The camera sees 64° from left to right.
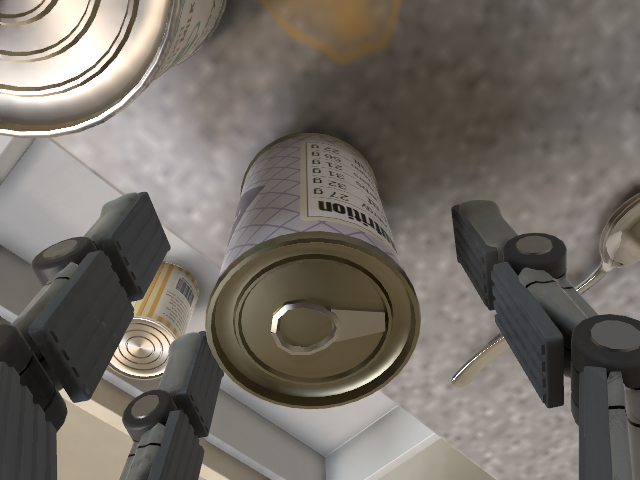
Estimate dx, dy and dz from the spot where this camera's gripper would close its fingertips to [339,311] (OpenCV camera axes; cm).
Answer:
(0.5, 0.4, -2.0)

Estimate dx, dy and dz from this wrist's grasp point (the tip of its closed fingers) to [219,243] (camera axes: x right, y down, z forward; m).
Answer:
(-0.044, -0.013, 0.068)

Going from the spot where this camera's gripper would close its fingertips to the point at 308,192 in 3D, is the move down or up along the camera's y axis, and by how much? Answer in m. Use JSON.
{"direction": "up", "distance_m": 0.028}

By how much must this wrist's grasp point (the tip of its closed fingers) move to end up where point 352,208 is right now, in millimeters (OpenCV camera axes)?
(9, -23, -11)

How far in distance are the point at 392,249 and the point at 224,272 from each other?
0.149 feet

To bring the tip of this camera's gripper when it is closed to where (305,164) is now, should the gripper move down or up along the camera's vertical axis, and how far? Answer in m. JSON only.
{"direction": "up", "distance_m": 0.039}

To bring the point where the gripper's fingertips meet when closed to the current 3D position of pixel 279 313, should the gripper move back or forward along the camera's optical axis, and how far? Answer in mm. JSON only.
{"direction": "back", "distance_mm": 21}

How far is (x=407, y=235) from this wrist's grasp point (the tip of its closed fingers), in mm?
80

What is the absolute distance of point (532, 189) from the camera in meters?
0.214

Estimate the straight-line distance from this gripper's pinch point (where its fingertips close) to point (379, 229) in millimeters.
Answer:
26

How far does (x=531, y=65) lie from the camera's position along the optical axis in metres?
0.190

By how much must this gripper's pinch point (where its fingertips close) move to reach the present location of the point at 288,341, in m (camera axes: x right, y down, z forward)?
(-0.009, 0.014, -0.014)

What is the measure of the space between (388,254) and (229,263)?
41mm

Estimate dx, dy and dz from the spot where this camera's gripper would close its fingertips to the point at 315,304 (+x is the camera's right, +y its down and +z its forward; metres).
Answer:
(-0.001, 0.002, -0.022)

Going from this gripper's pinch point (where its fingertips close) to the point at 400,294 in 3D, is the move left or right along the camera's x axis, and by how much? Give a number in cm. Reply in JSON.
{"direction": "right", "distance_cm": 2.1}

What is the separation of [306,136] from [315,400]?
0.099m

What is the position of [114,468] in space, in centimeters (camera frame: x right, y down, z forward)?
(-62.9, 69.9, 155.8)

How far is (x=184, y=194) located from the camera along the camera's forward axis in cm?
21.0

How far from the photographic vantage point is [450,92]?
19.4 cm

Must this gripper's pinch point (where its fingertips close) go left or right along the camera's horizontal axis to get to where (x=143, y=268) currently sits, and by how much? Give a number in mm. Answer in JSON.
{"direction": "left", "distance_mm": 49}
